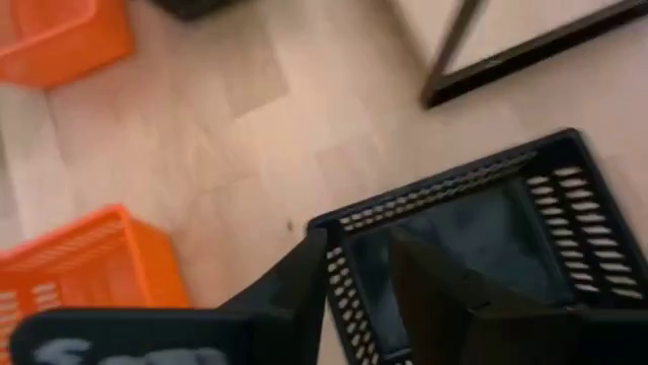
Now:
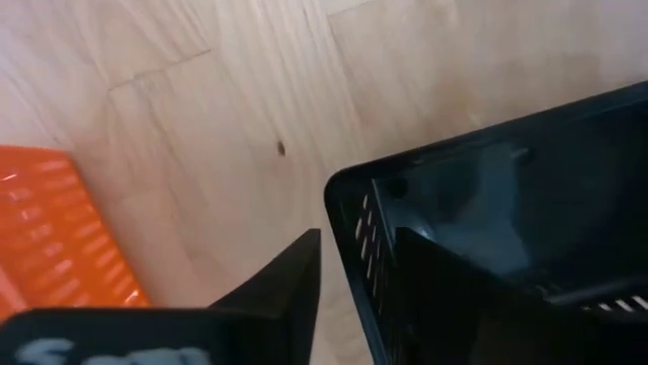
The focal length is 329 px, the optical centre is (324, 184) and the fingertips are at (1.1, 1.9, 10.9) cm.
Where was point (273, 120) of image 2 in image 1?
[286, 212]
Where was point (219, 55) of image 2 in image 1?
[258, 177]
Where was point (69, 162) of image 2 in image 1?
[168, 239]
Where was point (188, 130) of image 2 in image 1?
[237, 219]
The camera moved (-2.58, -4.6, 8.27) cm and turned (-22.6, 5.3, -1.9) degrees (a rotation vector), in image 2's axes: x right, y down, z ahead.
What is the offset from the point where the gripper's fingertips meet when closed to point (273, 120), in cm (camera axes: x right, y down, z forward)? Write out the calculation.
In image 1: (286, 212)
Lens distortion: small
With the camera's turn undone = (286, 212) rotated by (22.6, -5.3, 1.9) degrees = (253, 76)
Parallax in y = 76 − 120 = -44 px
Pixels from centre = 76 − 184 = -108 px
Depth = (focal length × move down − pixels from centre × move ahead) ÷ parallax = (329 × (-4.6) − (-108) × 8.27) ÷ (-44) = (-1513.4 − (-893.16)) ÷ (-44) = -620.24 ÷ (-44) = 14.1 cm
Right of the camera = (x − centre x) × depth ÷ focal length = (273 − 324) × 14.1 ÷ 329 = -2.2 cm
Down from the camera = (y − centre y) × depth ÷ focal length = (120 − 184) × 14.1 ÷ 329 = -2.7 cm
From the fingertips = (right, down, depth) − fingertips = (-2.2, -2.7, 14.1) − (1.1, 1.9, 10.9) = (-3.3, -4.6, 3.2) cm
Between the fingers? no
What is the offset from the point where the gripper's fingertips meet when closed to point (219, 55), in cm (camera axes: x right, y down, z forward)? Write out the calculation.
In image 1: (258, 177)
Lens distortion: small
With the camera's turn undone = (258, 177) rotated by (22.6, -5.3, 1.9) degrees = (220, 34)
Parallax in y = 34 − 55 = -21 px
Pixels from centre = 34 − 184 = -150 px
Depth = (focal length × move down − pixels from centre × move ahead) ÷ parallax = (329 × (-4.6) − (-150) × 8.27) ÷ (-21) = (-1513.4 − (-1240.5)) ÷ (-21) = -272.9 ÷ (-21) = 13.0 cm
Right of the camera = (x − centre x) × depth ÷ focal length = (219 − 324) × 13.0 ÷ 329 = -4.1 cm
Down from the camera = (y − centre y) × depth ÷ focal length = (55 − 184) × 13.0 ÷ 329 = -5.1 cm
From the fingertips = (right, down, depth) − fingertips = (-4.1, -5.1, 13.0) − (1.1, 1.9, 10.9) = (-5.2, -7.0, 2.1) cm
Between the fingers? no
